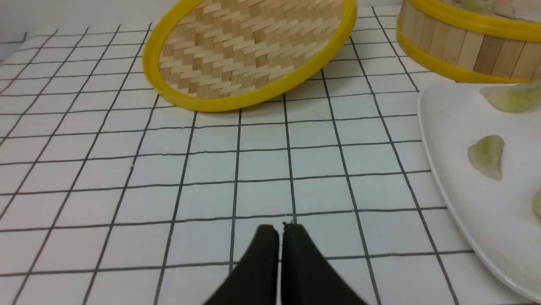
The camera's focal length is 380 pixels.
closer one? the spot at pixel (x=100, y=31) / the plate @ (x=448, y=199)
the plate @ (x=448, y=199)

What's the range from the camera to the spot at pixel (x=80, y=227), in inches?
11.7 in

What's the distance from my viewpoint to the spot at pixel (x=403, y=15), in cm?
47.2 cm

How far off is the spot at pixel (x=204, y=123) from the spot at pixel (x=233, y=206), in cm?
11.9 cm

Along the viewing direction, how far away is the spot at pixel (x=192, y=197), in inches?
12.4 in

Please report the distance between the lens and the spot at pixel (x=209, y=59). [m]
0.466 m

